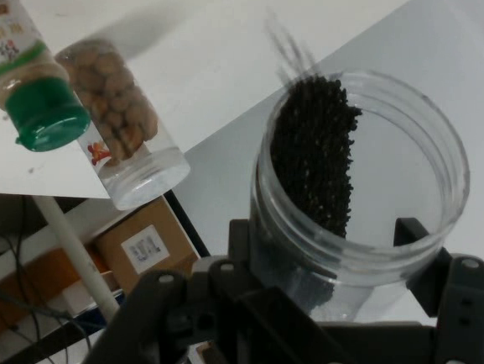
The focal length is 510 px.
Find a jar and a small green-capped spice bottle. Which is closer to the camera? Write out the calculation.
Jar: pixel (138, 163), depth ≈ 36.8 cm
Small green-capped spice bottle: pixel (49, 117), depth ≈ 24.6 cm
Comparison: 24.6 < 36.8
Closer: small green-capped spice bottle
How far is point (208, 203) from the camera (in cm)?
114.8
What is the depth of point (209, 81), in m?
0.591
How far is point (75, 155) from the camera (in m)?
0.568
